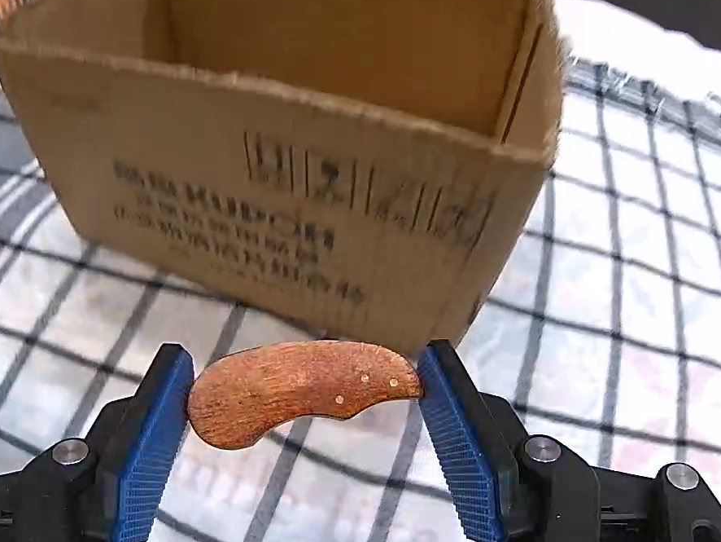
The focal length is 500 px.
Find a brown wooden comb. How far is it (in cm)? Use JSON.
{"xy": [256, 389], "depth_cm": 10.6}
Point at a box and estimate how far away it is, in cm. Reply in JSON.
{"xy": [316, 124], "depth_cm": 14.4}
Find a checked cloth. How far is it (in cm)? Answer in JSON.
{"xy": [668, 311], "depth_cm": 25.5}
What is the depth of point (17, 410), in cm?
22.5
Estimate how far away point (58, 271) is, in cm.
28.3
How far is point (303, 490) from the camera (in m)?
0.206
